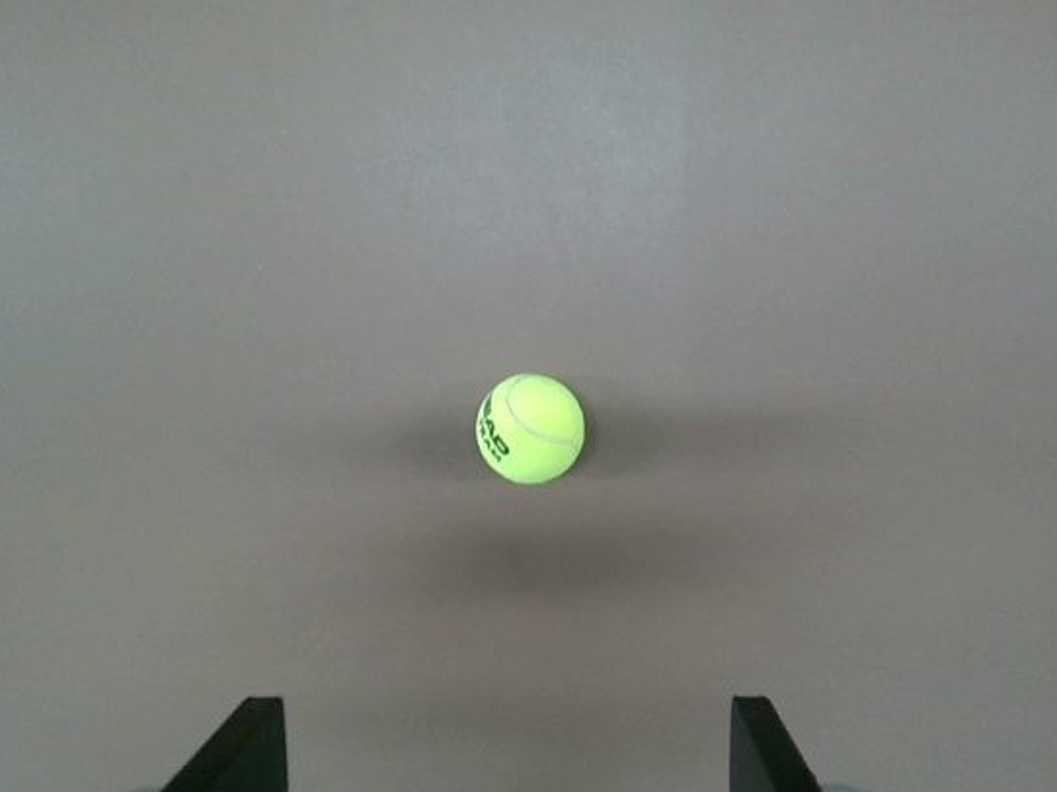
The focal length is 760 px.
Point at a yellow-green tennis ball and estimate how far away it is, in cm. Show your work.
Position in the image: (533, 426)
Opposite edges: (531, 375), (531, 482)
Span in the image = 482 - 375 = 107 px
Actual span ≈ 6.3 cm
Depth = focal length · actual span / span in the image = 760 · 6.3 / 107 = 44.7 cm
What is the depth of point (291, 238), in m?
0.476
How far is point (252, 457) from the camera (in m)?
0.504
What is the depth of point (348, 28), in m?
0.450
